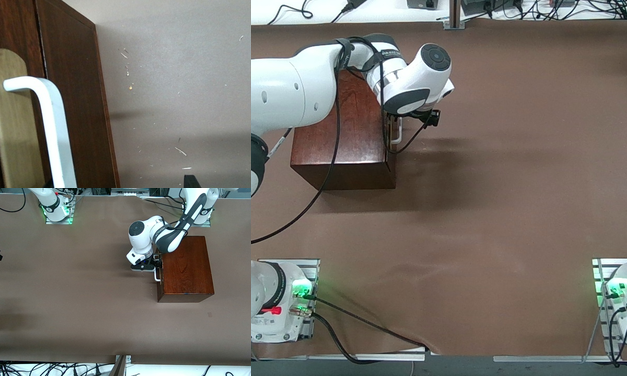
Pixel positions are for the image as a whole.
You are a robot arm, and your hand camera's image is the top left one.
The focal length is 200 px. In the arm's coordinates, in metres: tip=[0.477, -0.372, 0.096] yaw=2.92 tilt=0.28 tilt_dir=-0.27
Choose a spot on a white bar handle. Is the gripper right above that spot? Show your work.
White bar handle: at (54, 150)
Going straight down, the gripper lands at: (151, 147)
Gap right in the picture ≈ -0.024 m
Gap up in the picture ≈ 0.040 m
Picture right, in the arm's axes = (cos(yaw), sin(yaw)) = (cos(2.92), sin(2.92)) = (-0.976, 0.220)
Picture up, in the arm's axes = (-sin(yaw), cos(yaw)) = (-0.220, -0.976)
Move = gap right × picture right + gap up × picture up = -0.024 × (-0.976, 0.220) + 0.040 × (-0.220, -0.976) = (0.015, -0.044) m
New position = tip + move = (0.477, -0.372) + (0.015, -0.044) = (0.492, -0.416) m
Distance to move = √(0.015² + (-0.044)²) = 0.046 m
Lined up (within 0.02 m)? 0.046 ≥ 0.02, so no
